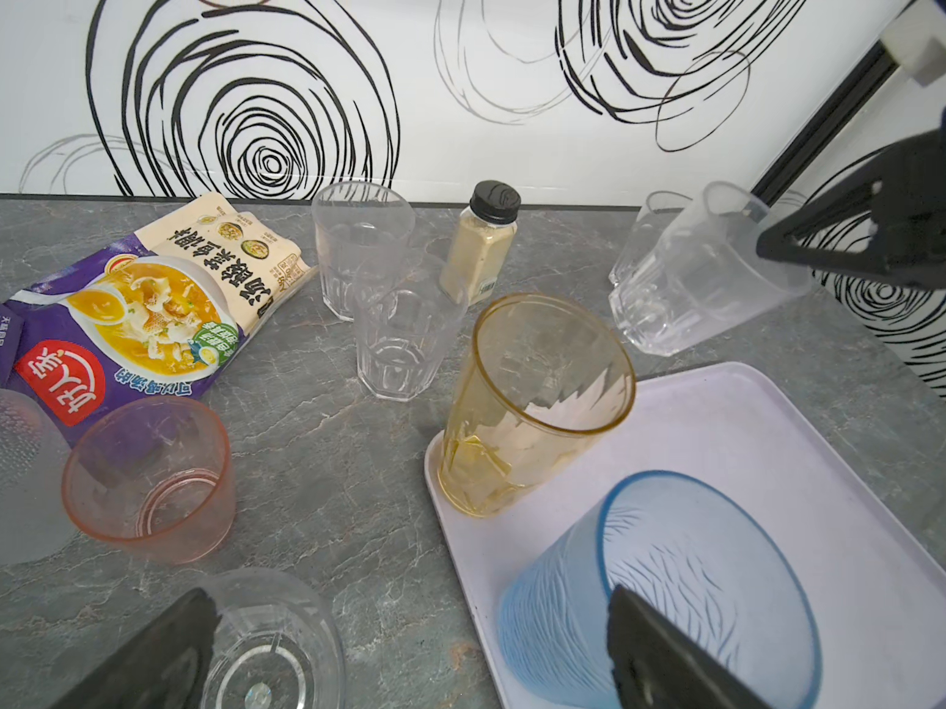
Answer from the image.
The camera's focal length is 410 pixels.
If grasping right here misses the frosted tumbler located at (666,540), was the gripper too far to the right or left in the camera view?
left
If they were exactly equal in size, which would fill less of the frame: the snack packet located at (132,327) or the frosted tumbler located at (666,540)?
the snack packet
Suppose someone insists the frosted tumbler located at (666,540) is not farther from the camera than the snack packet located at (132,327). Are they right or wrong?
right
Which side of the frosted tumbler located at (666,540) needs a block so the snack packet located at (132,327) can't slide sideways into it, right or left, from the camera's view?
left
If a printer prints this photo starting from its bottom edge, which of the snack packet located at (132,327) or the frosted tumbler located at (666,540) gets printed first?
the frosted tumbler
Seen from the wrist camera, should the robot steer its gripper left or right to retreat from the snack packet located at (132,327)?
right
